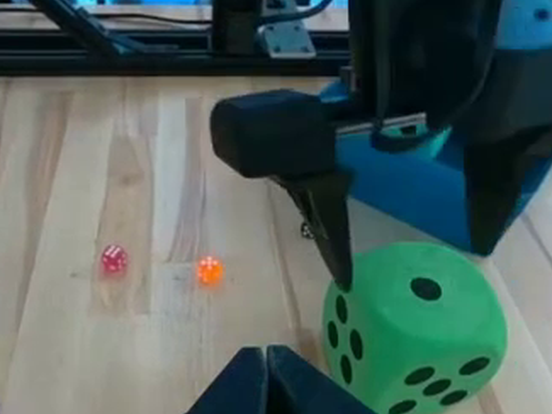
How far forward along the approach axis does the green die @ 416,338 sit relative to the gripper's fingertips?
About 15.5 cm along the axis.
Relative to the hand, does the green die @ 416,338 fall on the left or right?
The answer is right.
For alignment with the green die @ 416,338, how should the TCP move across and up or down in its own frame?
You'd move 8.6 cm right and 6.8 cm down.
